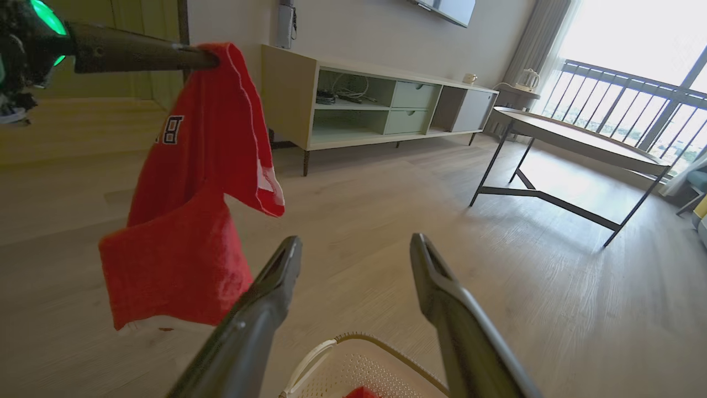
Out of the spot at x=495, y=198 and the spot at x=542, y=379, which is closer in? The spot at x=542, y=379 sits closer.
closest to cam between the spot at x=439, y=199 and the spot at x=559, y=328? Looks like the spot at x=559, y=328.
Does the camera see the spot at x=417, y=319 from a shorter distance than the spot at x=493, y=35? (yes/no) yes
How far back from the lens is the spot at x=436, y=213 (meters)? Approximately 1.27 m.
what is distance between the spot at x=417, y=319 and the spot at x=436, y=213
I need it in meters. Roughly 0.64 m in a straight line.
